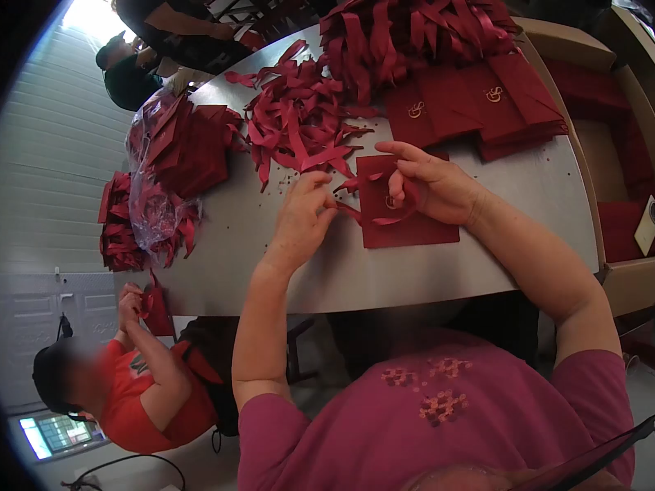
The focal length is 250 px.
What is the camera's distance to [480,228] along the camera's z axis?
28.1cm

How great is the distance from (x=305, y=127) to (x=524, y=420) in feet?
1.704

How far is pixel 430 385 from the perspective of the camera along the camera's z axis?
25.4 cm

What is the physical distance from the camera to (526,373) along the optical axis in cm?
19.0

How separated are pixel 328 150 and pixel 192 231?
1.149 ft

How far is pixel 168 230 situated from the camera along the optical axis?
1.570 feet

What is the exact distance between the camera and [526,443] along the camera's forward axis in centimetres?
10.9

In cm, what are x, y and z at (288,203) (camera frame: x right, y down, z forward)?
(-5.2, -5.6, 33.2)

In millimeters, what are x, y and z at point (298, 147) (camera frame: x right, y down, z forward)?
(-54, -173, 419)

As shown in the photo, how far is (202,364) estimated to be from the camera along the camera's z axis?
0.628 meters

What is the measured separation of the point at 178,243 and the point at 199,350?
367 millimetres

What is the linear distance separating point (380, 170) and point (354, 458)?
0.358 metres

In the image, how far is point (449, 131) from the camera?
11.83 inches

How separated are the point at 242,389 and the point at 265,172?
0.383 m

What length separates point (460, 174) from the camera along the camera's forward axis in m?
0.271

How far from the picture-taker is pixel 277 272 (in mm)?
319

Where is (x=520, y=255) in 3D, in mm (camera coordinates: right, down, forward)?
(235, 9, 244)
